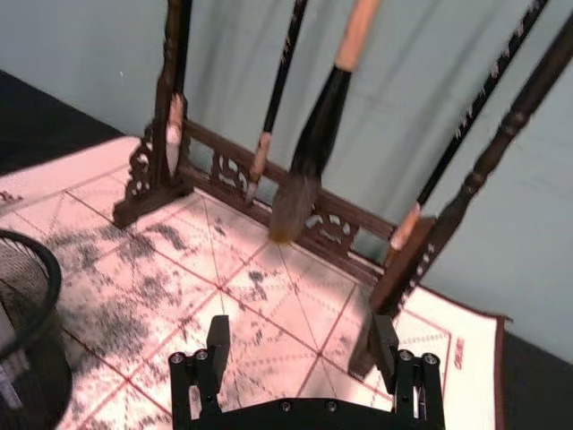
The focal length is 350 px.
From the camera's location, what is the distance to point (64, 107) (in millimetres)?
490

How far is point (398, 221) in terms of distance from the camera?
367 millimetres

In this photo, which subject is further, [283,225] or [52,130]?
[52,130]

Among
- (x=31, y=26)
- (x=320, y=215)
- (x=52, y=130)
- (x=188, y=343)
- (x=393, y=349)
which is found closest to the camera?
(x=393, y=349)

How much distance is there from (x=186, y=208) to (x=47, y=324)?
9.22 inches

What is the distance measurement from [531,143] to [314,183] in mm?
192

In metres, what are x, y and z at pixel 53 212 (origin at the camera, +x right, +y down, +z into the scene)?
(-0.216, -0.002, 0.326)

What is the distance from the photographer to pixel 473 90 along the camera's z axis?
0.960ft

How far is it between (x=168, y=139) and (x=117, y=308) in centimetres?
14.1

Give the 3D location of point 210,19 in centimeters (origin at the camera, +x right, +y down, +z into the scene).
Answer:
(-7.6, -20.3, 36.2)

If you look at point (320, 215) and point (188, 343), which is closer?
point (188, 343)

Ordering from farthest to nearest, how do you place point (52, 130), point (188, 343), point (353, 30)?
point (52, 130) → point (188, 343) → point (353, 30)

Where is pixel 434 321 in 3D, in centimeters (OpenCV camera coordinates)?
(14.5, 10.2, 33.7)

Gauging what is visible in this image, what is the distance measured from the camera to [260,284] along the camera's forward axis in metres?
0.320

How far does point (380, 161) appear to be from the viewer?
1.152 feet

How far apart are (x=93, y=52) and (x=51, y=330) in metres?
0.405

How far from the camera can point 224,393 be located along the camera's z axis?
0.234 m

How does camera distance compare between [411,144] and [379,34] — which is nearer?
[379,34]

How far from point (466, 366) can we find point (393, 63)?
0.895 ft

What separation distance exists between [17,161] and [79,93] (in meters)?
0.159

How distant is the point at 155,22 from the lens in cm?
39.2

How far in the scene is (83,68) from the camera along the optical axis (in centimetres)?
46.4

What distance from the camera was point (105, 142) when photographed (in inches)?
17.36
